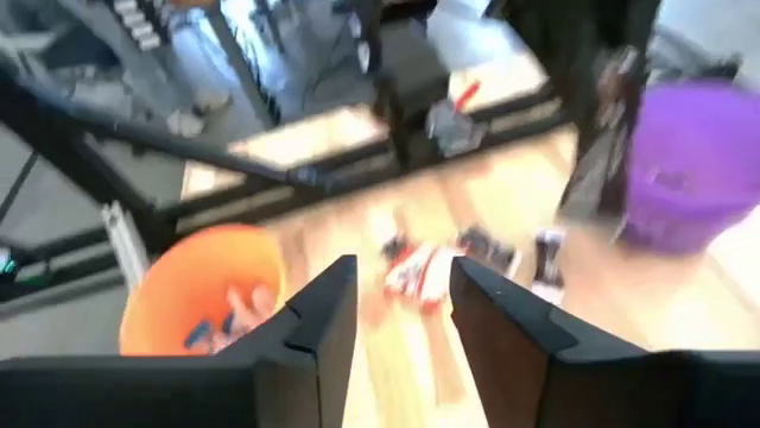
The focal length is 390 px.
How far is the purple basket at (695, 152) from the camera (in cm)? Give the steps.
Physical span ≈ 16.4 cm
Edges: (691, 82), (691, 252)
Apparent span = 252 - 82 = 170 px
Distance from the camera = focal length * physical span / apparent span = 390 * 16.4 / 170 = 37.6 cm
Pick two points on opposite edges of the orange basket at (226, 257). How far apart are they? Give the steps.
Physical span ≈ 15.0 cm
Edges: (120, 336), (278, 247)
Apparent span = sqrt((278 - 120)^2 + (336 - 247)^2) = 181 px
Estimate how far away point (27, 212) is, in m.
2.026
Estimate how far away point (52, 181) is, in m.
2.161
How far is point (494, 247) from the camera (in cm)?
42.3
